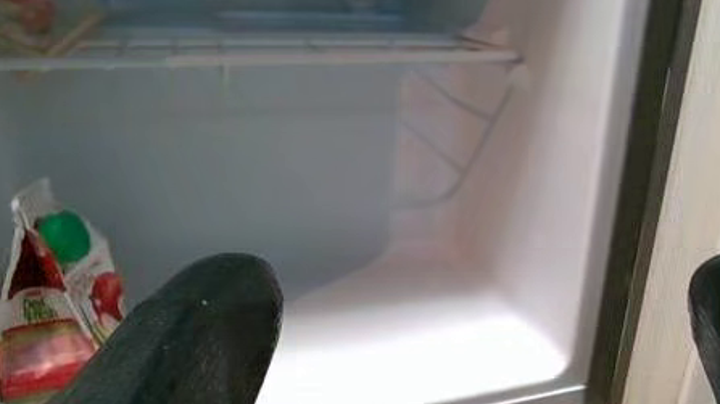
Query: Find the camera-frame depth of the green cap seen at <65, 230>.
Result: 34.9 centimeters
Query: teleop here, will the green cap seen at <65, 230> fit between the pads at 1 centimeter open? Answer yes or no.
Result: no
